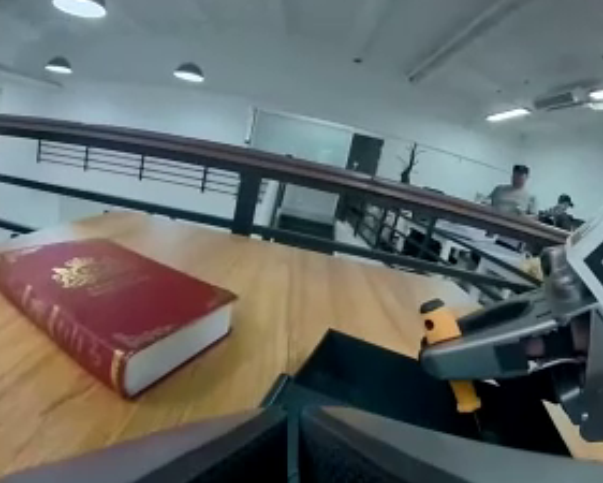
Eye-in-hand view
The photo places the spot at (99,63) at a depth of 15 ft.
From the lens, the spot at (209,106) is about 17 ft away.
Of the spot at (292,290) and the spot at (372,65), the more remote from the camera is the spot at (372,65).
